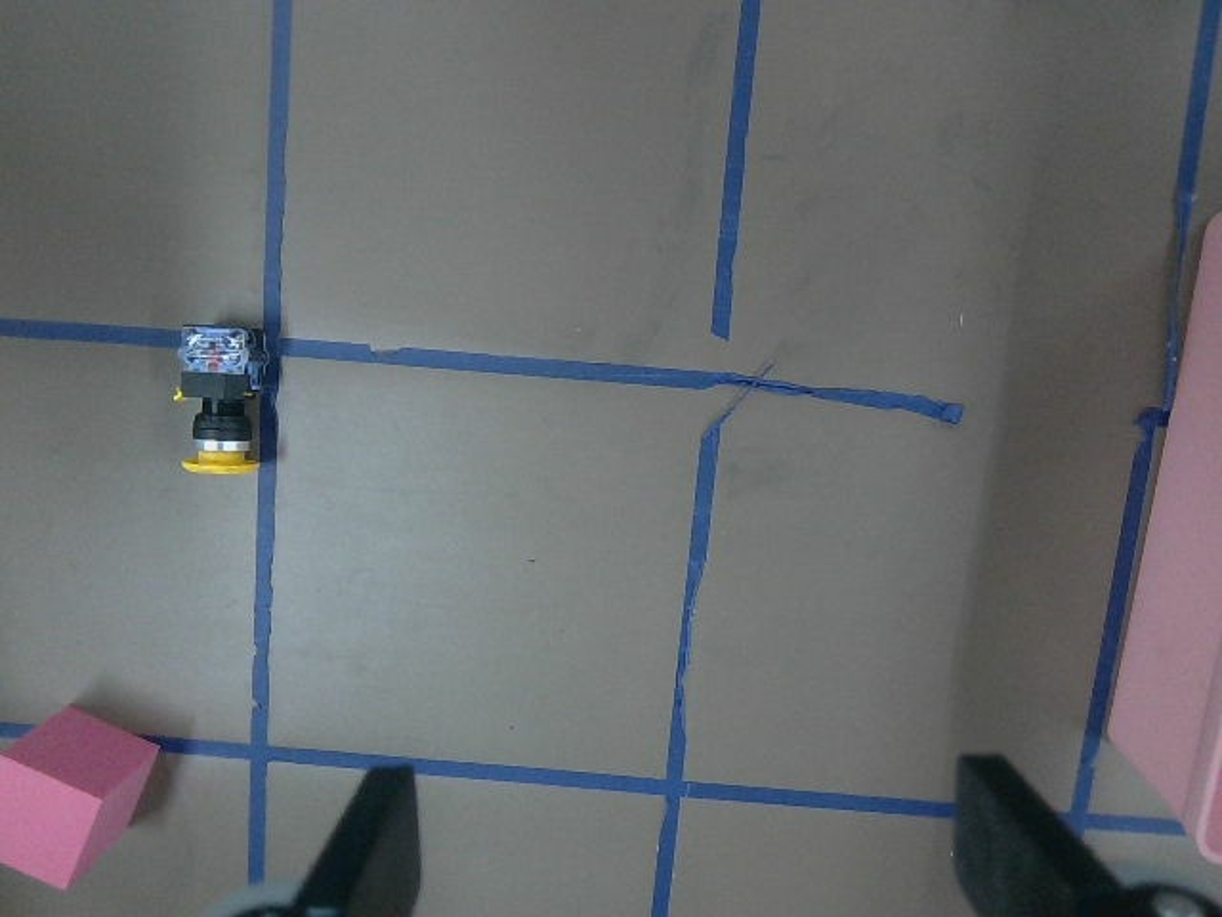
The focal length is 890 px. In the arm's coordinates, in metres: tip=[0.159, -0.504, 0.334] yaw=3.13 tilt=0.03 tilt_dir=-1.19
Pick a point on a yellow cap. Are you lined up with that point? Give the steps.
Yellow cap: pixel (210, 463)
Going straight down, the gripper lands at: (648, 517)
Offset right in the image ≈ -0.228 m
Offset up in the image ≈ 0.036 m
Image right, in the arm's axes = (cos(yaw), sin(yaw)) = (cos(3.13), sin(3.13)) = (-1.000, 0.012)
Image up, in the arm's axes = (-sin(yaw), cos(yaw)) = (-0.012, -1.000)
Move = offset right × image right + offset up × image up = -0.228 × (-1.000, 0.012) + 0.036 × (-0.012, -1.000) = (0.228, -0.039) m
Target = tip + move = (0.159, -0.504) + (0.228, -0.039) = (0.387, -0.543) m
Distance to move = √(0.228² + (-0.039)²) = 0.231 m
Lined up (within 0.02 m)? 0.231 ≥ 0.02, so no
